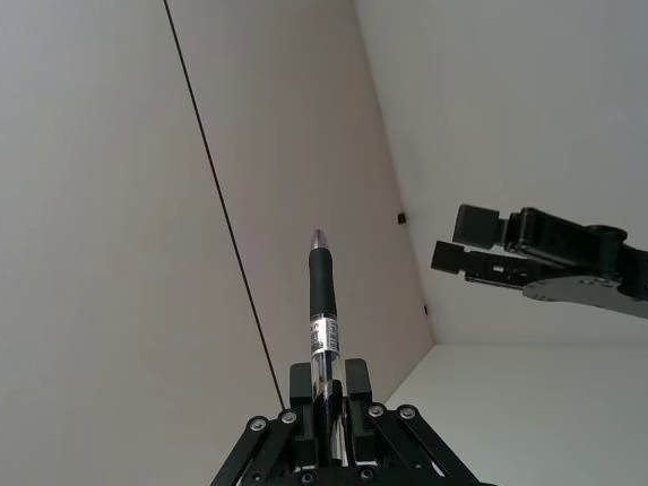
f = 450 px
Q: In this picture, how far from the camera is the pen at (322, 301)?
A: 17.4 cm
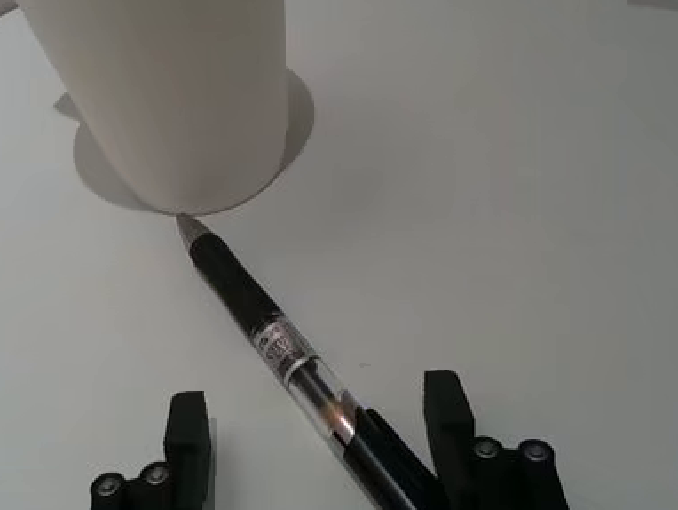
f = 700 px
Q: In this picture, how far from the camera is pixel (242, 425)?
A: 18.1 cm
